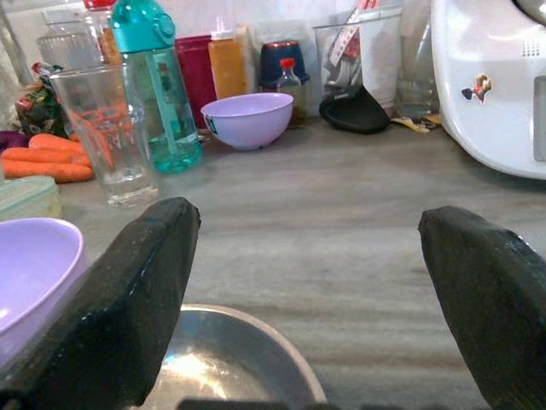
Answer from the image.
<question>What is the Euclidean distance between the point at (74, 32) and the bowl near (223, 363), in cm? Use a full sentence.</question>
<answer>distance from the point at (74, 32) to the bowl near (223, 363) is roughly 70.0 centimeters</answer>
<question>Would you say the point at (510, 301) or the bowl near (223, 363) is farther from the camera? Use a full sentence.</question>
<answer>Checking the point at (510, 301) against the bowl near (223, 363), the farther from the camera turns out to be the bowl near (223, 363).</answer>
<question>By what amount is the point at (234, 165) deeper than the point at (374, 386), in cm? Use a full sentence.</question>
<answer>From the camera, the point at (234, 165) is more distant than the point at (374, 386) by 30.4 centimeters.</answer>
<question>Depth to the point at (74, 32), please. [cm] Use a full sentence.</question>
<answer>The depth of the point at (74, 32) is 63.5 centimeters.</answer>
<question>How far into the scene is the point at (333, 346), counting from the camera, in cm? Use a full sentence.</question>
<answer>By my estimate, the point at (333, 346) is 18.7 centimeters from the camera.</answer>
